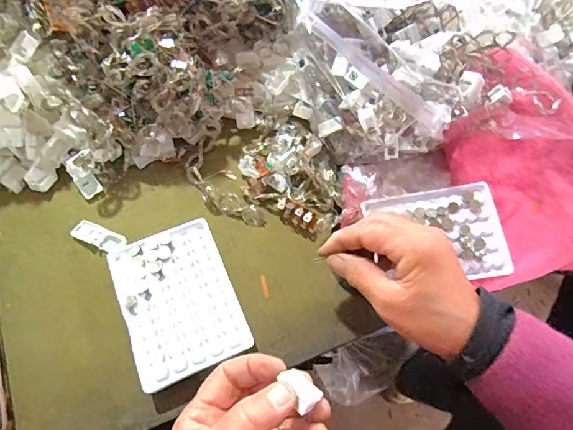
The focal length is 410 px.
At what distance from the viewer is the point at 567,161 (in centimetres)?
43.0

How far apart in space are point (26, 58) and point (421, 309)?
1.385 feet

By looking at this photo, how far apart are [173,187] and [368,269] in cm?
23.0

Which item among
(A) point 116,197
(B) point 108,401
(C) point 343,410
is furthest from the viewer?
(C) point 343,410

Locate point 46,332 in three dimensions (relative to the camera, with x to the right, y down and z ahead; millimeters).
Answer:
(-213, 104, 362)

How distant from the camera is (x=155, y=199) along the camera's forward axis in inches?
16.75

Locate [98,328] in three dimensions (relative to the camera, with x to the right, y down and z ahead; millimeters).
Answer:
(-167, 101, 364)

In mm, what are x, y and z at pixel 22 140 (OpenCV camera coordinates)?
(-262, -74, 406)

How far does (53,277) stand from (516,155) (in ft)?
1.578

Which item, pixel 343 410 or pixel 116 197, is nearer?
pixel 116 197

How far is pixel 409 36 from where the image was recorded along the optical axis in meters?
0.418

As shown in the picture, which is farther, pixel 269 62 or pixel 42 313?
pixel 269 62

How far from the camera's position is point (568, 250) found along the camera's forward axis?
0.418 meters

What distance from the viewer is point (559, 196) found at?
43.3 centimetres

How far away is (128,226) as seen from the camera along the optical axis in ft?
1.341

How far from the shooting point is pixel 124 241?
1.312 ft

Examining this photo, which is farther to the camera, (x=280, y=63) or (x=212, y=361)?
(x=280, y=63)

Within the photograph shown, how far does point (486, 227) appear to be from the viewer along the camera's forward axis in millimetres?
409

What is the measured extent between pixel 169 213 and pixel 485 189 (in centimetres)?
32.1

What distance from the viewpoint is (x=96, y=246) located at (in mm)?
396

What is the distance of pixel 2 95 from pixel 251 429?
364 mm

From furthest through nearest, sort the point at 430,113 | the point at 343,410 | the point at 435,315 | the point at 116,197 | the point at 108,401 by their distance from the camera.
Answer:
1. the point at 343,410
2. the point at 116,197
3. the point at 430,113
4. the point at 108,401
5. the point at 435,315

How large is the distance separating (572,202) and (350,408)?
70.5 centimetres
